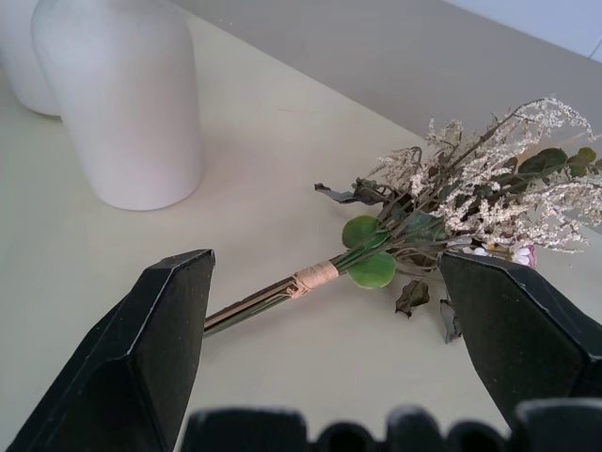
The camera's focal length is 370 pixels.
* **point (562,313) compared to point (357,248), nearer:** Point (562,313)
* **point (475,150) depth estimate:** 7.4 in
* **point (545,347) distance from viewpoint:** 2.6 in
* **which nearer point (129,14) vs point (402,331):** Point (129,14)
